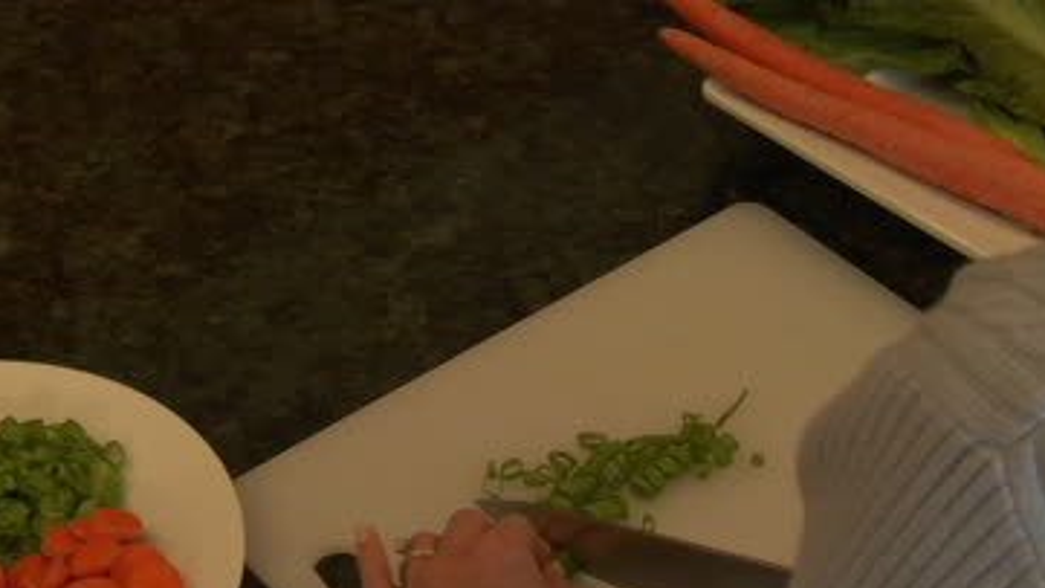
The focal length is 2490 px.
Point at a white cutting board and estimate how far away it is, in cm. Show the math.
Position in the image: (609, 386)
Endpoints: (250, 560), (904, 305)
Size in the image = sqrt((904 - 250)^2 + (560 - 305)^2) = 702 px
Real size: about 34.4 cm
Depth = focal length * real size / size in the image = 2490 * 34.4 / 702 = 122.0 cm
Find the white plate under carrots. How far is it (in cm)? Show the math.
Position in the image: (887, 178)
Endpoints: (704, 82), (1029, 247)
Size in the image = sqrt((1029 - 704)^2 + (247 - 82)^2) = 364 px
Real size: about 18.8 cm
Depth = focal length * real size / size in the image = 2490 * 18.8 / 364 = 128.6 cm
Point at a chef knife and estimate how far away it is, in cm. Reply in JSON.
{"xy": [658, 563], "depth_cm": 111.0}
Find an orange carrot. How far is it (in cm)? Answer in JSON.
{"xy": [901, 143], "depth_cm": 129.1}
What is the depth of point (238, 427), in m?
1.193
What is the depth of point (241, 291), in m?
1.248
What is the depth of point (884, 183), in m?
1.297
